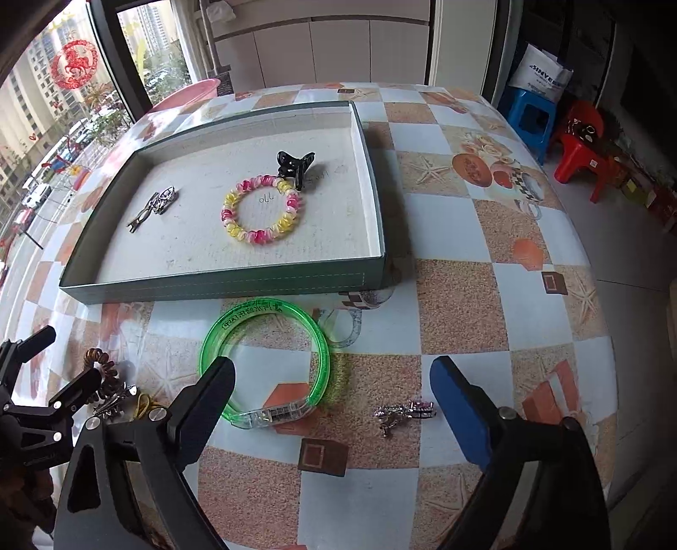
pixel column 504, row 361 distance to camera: 13.1 centimetres
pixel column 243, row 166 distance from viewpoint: 22.6 centimetres
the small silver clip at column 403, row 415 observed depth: 11.6 centimetres
